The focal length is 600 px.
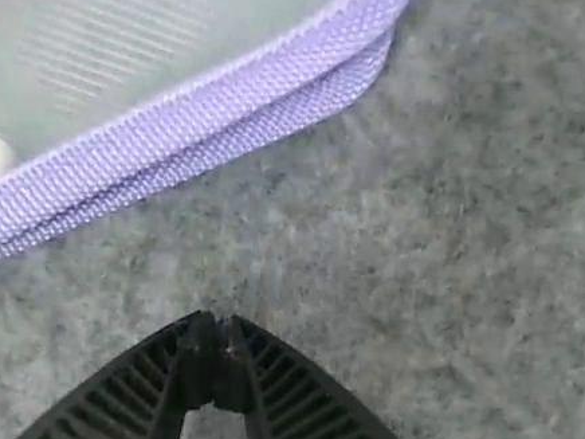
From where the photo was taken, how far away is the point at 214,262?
126 millimetres

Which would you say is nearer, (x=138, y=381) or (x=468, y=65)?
(x=138, y=381)

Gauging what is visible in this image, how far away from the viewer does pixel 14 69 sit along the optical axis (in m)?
0.12

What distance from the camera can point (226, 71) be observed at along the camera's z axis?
124 mm

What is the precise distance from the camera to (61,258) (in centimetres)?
12.4

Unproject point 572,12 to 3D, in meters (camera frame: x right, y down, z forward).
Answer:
(0.062, -0.046, 0.138)

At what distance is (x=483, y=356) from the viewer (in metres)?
0.13

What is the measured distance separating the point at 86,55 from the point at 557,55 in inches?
4.02

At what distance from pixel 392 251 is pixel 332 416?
44 millimetres

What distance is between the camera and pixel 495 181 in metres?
0.13

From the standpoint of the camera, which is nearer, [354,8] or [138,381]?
[138,381]

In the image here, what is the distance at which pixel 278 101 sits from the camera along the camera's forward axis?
12.8 cm

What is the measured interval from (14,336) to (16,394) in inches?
0.46

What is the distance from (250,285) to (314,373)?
0.091 ft

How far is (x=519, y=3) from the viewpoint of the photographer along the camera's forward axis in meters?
0.14

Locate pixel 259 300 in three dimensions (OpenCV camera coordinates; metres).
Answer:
(-0.007, 0.017, 0.127)

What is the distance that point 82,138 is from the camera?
122mm

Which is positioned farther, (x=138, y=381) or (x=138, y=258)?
(x=138, y=258)

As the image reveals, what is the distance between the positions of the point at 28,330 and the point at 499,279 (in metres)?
0.10

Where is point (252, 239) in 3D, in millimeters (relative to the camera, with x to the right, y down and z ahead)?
(-8, 4, 127)
